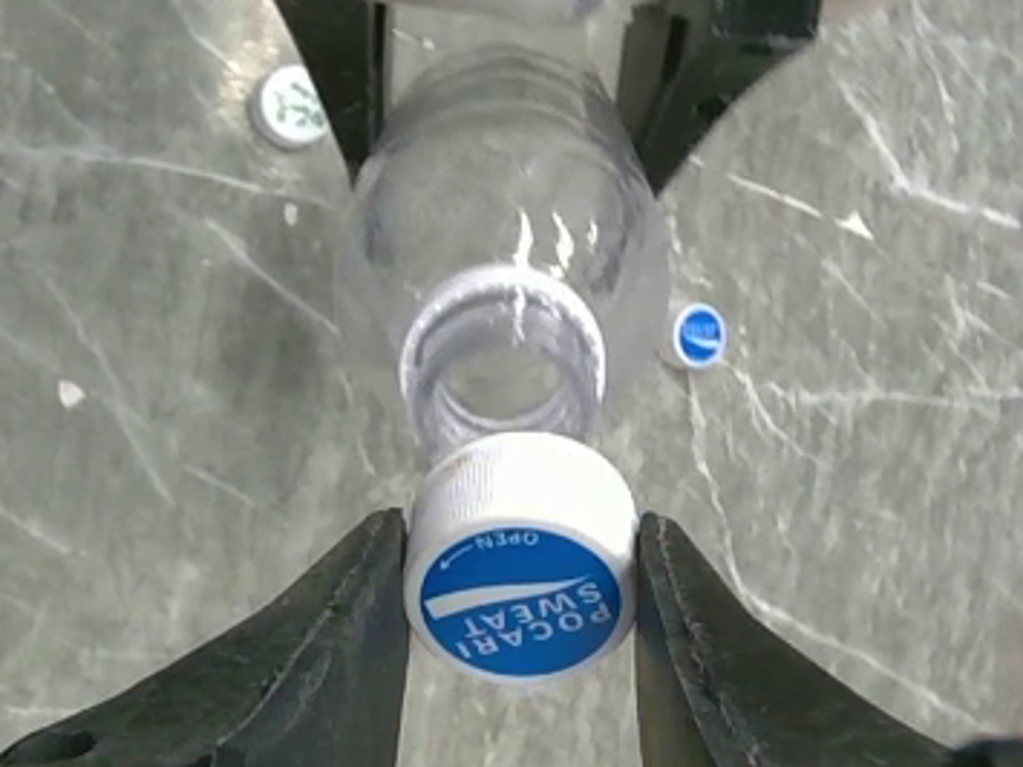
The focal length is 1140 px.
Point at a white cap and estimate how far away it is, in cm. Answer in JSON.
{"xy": [523, 517], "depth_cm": 13.2}
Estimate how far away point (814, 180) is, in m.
0.571
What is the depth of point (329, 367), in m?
0.456
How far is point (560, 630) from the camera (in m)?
0.141
